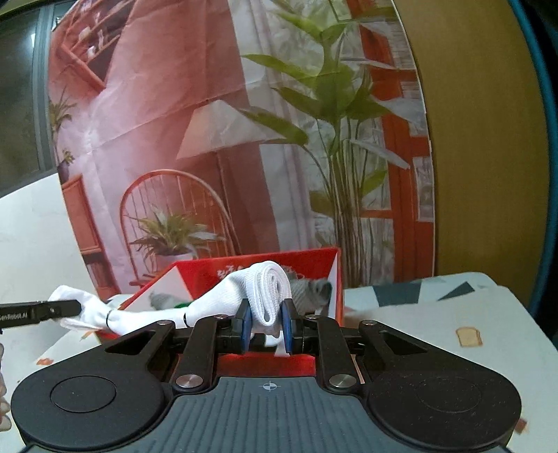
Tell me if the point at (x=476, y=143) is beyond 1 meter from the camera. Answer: no
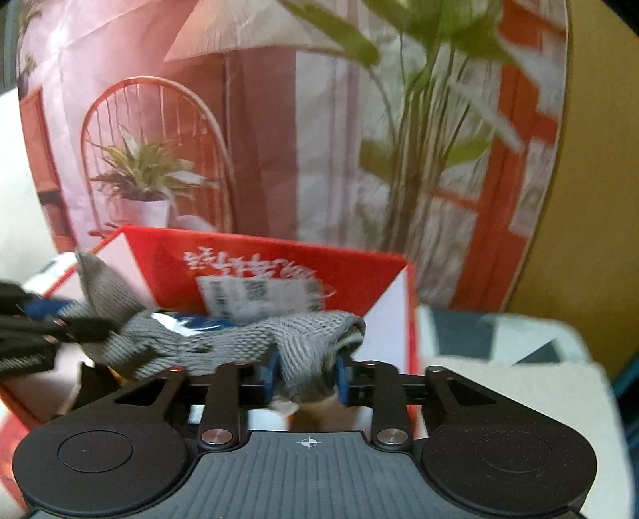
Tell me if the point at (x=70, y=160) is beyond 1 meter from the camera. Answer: no
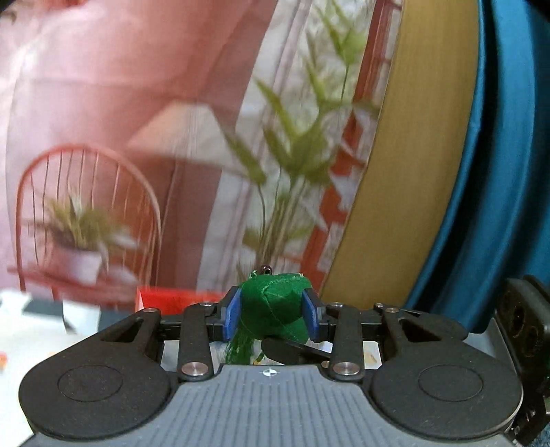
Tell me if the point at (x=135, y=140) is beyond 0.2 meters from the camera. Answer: yes
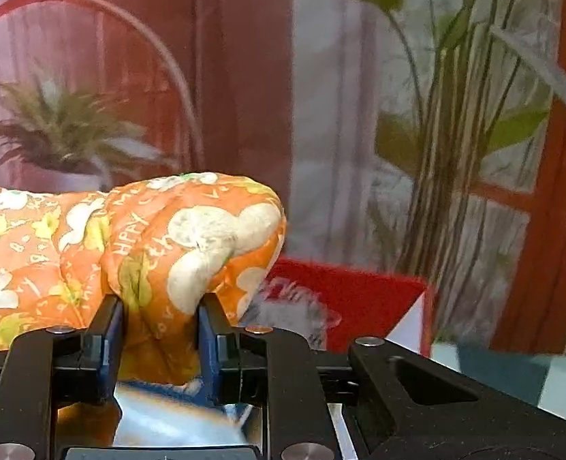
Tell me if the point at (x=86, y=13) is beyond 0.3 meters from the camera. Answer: yes
